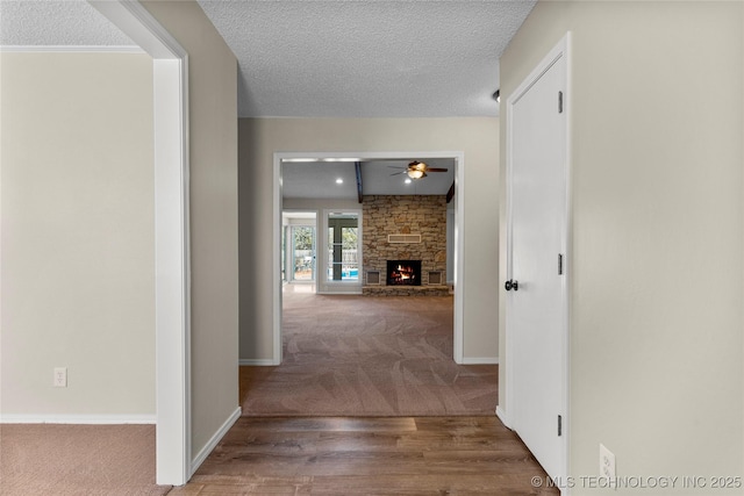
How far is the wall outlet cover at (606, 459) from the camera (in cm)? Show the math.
Opposite edges: (603, 445), (604, 477)
True size: about 12.1 cm
Size in pixels = sqrt((604 - 603)^2 + (477 - 445)^2) = 32 px
Focal length: about 360 px
Distance = focal length * true size / size in pixels = 360 * 12.1 / 32 = 136.1 cm
